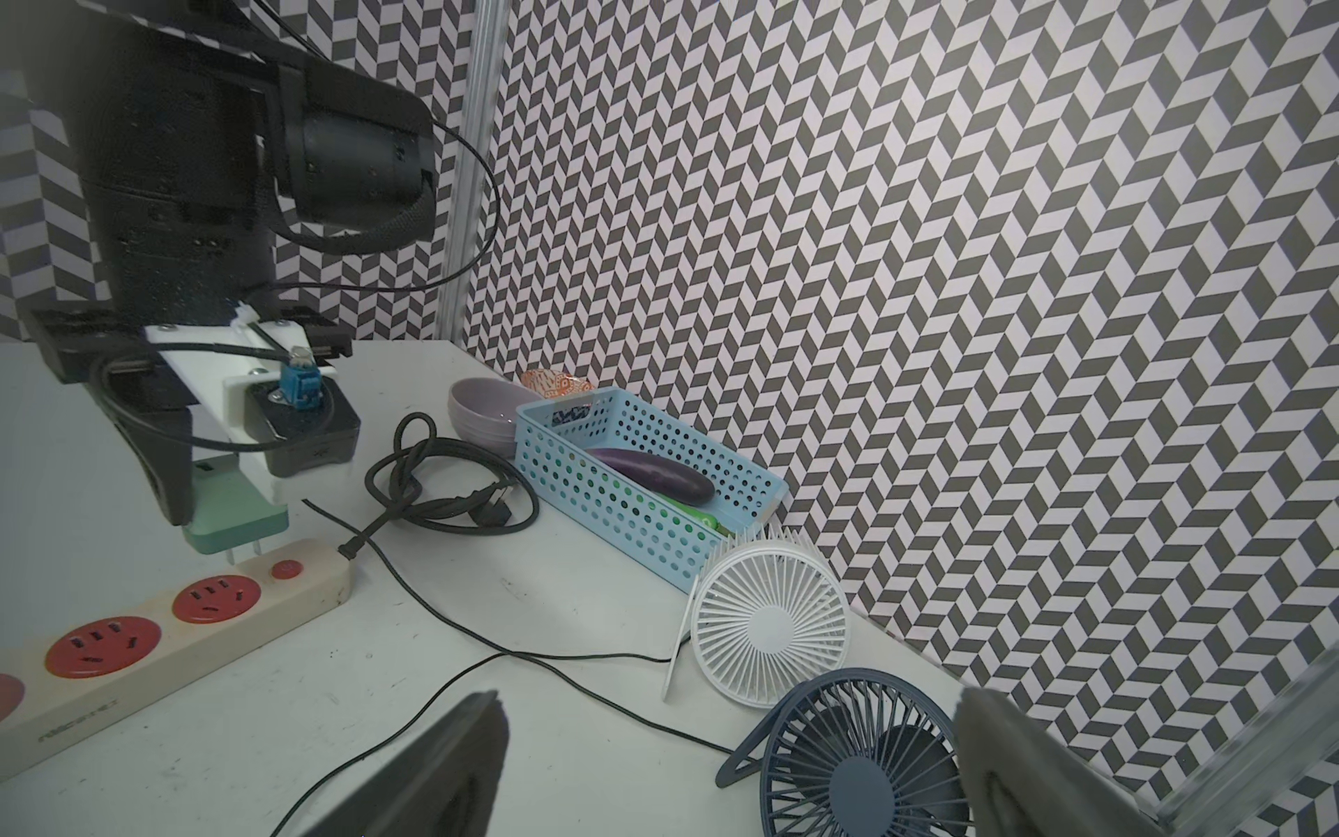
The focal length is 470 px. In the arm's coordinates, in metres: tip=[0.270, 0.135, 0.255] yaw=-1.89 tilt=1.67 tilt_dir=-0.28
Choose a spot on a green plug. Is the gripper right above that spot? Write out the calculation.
Green plug: at (234, 519)
Where the gripper would land: below the picture
Offset right in the picture ≈ -0.248 m
Offset up in the picture ≈ 0.172 m
Picture right, in the arm's axes = (cos(yaw), sin(yaw)) = (cos(-1.89), sin(-1.89)) = (-0.314, -0.949)
Picture up, in the arm's axes = (-sin(yaw), cos(yaw)) = (0.949, -0.314)
Move = offset right · picture right + offset up · picture up = -0.248 · (-0.314, -0.949) + 0.172 · (0.949, -0.314) = (0.241, 0.181) m
Target = tip + move = (0.270, 0.135) + (0.241, 0.181) = (0.511, 0.316) m
Distance to move = √(0.241² + 0.181²) = 0.301 m
Lined up (within 0.02 m)? 0.301 ≥ 0.02, so no
